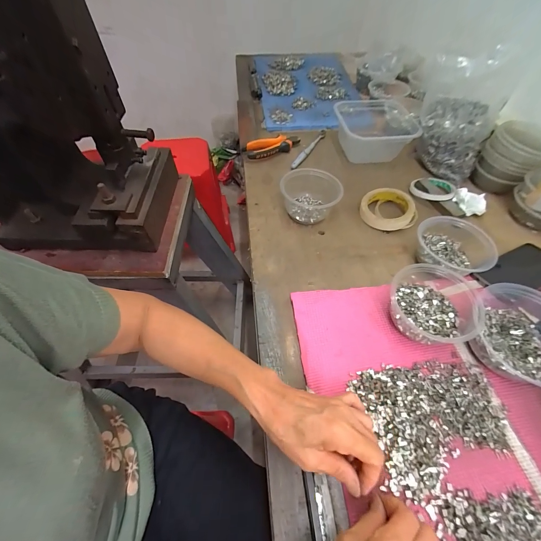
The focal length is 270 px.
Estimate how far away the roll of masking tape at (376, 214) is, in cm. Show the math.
Edge pixels: (359, 210), (416, 210)
Real size across the line of sight ≈ 11.6 cm
Size in pixels = 416 − 359 = 57 px
Depth = focal length × real size / size in pixels = 270 × 11.6 / 57 = 54.9 cm
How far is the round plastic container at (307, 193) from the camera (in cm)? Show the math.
Edge pixels: (280, 191), (343, 191)
Real size across the line of sight ≈ 12.5 cm
Size in pixels = 343 − 280 = 63 px
Depth = focal length × real size / size in pixels = 270 × 12.5 / 63 = 53.6 cm
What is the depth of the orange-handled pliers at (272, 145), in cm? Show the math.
Edge pixels: (245, 152), (300, 139)
Real size across the line of sight ≈ 13.9 cm
Size in pixels = √((300 − 245)² + (152 − 139)²) = 57 px
Depth = focal length × real size / size in pixels = 270 × 13.9 / 57 = 65.8 cm
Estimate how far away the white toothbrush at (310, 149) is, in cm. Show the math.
Edge pixels: (325, 130), (291, 169)
Real size across the line of sight ≈ 13.0 cm
Size in pixels = √((325 − 291)² + (169 − 130)²) = 52 px
Depth = focal length × real size / size in pixels = 270 × 13.0 / 52 = 67.5 cm
